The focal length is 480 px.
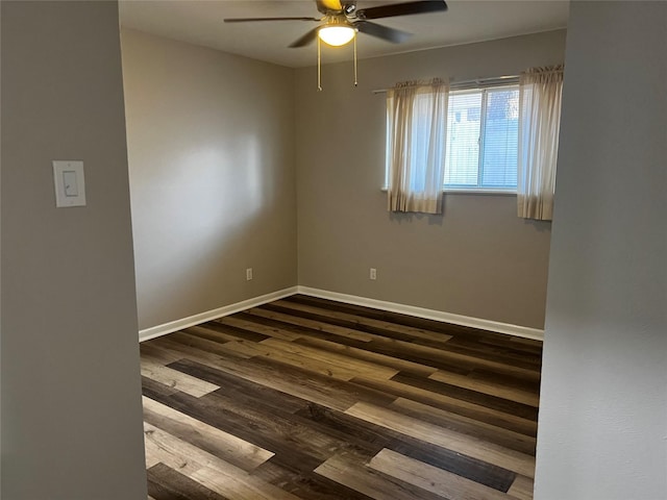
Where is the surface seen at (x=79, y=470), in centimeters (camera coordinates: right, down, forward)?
(-70, 61, 133)

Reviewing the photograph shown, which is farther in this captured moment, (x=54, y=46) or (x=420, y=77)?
(x=420, y=77)

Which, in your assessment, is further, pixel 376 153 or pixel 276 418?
pixel 376 153

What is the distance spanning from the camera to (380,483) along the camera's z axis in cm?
208

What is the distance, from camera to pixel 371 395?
9.62 ft

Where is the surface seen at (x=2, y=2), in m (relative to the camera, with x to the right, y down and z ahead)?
(-0.74, -0.55, 1.07)

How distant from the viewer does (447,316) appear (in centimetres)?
441

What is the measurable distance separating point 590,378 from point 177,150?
11.8 ft

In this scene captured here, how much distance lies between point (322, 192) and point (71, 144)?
389 centimetres

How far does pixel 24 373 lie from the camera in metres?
1.18

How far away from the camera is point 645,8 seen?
3.44 ft

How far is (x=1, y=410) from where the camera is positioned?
1.15 meters

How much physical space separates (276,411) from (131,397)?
1402 millimetres

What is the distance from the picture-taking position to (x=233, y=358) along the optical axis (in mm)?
3518

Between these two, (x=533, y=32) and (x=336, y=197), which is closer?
(x=533, y=32)

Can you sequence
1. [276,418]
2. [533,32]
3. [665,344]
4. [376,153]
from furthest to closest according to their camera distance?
1. [376,153]
2. [533,32]
3. [276,418]
4. [665,344]

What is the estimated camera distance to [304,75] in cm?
498

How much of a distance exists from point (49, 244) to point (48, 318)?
0.19m

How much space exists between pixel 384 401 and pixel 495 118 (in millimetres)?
2492

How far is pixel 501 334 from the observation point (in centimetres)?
407

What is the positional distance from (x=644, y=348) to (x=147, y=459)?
2.10 meters

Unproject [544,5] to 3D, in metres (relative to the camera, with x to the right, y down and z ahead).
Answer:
(1.34, -1.55, 3.05)

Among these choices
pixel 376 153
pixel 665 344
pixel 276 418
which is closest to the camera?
pixel 665 344
